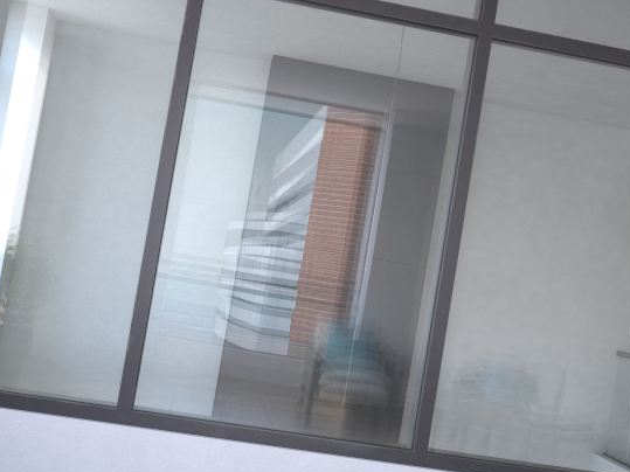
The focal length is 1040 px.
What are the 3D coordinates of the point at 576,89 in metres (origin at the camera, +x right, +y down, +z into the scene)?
(1.14, -0.64, 4.48)

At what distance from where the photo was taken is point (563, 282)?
4.45 metres

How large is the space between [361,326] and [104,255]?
3.61 feet

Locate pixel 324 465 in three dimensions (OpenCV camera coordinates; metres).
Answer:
(0.04, 0.94, 4.25)

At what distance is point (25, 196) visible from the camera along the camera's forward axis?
4.22 metres

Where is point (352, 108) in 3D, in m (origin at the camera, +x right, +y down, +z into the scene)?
(0.16, -0.54, 4.37)

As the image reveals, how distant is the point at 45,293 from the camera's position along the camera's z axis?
4219mm

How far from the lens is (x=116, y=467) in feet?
13.7

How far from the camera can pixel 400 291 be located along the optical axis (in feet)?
14.3

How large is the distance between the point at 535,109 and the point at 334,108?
2.88 feet

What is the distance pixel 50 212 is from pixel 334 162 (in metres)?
1.18

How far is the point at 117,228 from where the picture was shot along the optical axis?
4256 millimetres

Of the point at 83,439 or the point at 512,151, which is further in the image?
the point at 512,151

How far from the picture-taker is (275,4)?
14.3ft

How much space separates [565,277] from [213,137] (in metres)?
1.62

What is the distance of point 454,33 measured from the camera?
443cm

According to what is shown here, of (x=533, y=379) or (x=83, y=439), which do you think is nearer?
(x=83, y=439)

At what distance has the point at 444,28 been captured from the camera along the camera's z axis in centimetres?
442

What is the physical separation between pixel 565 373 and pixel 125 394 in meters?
1.86

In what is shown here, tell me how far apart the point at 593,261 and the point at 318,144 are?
4.25 ft
